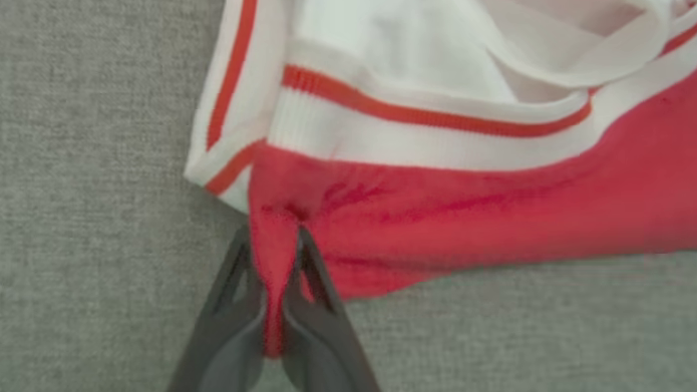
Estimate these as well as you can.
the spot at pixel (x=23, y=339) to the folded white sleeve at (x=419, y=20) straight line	117 millimetres.
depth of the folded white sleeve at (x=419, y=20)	123 millimetres.
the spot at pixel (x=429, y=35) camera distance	124 millimetres.
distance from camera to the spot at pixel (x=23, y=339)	94 millimetres.
